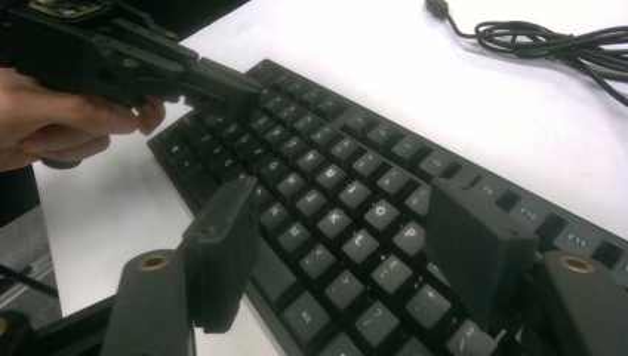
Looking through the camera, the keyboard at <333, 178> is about 0.177m away.
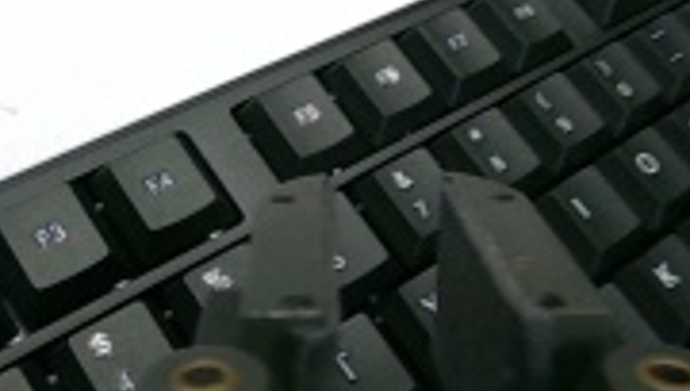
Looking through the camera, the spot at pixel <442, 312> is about 0.110m away.
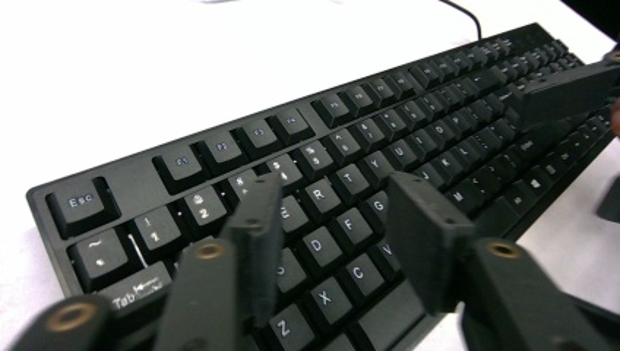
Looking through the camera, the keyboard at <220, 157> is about 0.137m away.
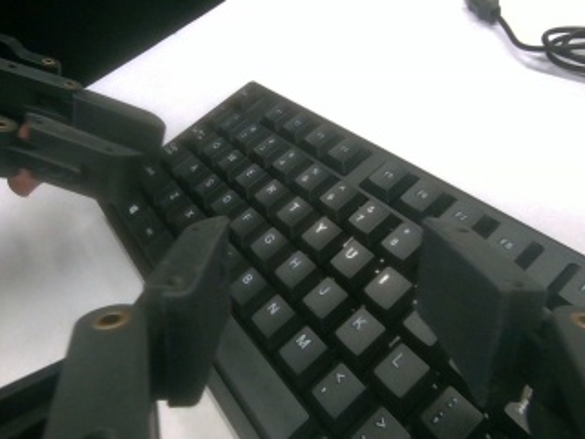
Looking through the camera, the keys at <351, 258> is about 0.157m away.
